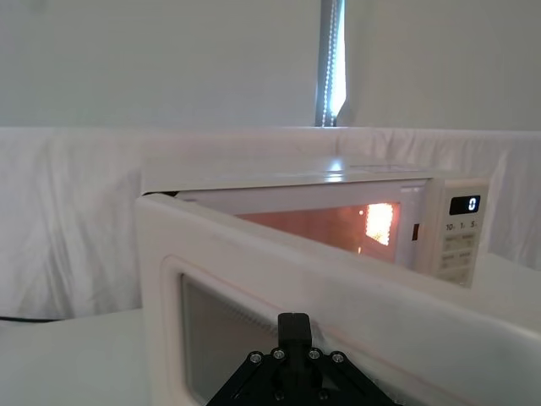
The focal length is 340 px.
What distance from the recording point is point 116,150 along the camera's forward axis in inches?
22.52

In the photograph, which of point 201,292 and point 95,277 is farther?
point 95,277

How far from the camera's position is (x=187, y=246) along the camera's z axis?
249 mm

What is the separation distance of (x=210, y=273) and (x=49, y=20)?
0.738m

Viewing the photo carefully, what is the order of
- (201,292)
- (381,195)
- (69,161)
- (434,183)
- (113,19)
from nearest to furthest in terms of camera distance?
(201,292)
(381,195)
(434,183)
(69,161)
(113,19)

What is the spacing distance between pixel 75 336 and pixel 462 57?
1.174m

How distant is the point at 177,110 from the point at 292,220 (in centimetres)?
56.2

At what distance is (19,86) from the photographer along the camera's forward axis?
68.2 cm

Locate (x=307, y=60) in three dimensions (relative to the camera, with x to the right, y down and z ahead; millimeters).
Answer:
(90, -382, 896)

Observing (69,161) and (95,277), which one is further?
(95,277)

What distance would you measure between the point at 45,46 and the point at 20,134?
27.2cm

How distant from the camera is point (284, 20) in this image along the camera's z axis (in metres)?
0.851

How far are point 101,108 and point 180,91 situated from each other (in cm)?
18.4

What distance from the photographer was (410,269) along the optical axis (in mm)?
423

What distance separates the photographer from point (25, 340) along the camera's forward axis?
0.493 m

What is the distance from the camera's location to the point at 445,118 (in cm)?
103.7

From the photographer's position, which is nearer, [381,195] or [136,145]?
[381,195]

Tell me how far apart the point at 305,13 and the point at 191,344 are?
855 mm

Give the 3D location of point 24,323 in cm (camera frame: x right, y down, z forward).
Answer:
(-41.1, 19.9, 54.7)

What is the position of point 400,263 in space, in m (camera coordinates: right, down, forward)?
(0.157, 0.075, 0.414)

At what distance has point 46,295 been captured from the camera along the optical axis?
58.1cm

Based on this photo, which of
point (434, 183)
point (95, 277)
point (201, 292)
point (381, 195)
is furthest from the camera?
point (95, 277)

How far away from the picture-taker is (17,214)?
541mm
